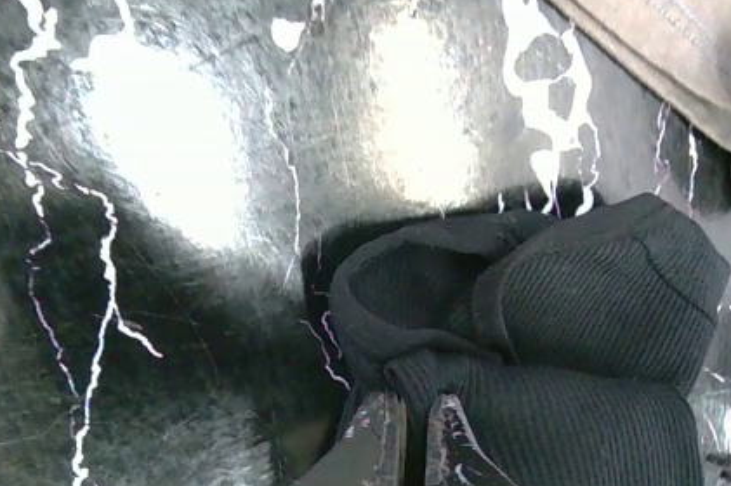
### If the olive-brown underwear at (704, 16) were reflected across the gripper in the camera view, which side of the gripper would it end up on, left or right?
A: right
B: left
B

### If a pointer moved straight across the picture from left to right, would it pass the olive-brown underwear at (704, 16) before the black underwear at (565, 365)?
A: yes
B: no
B

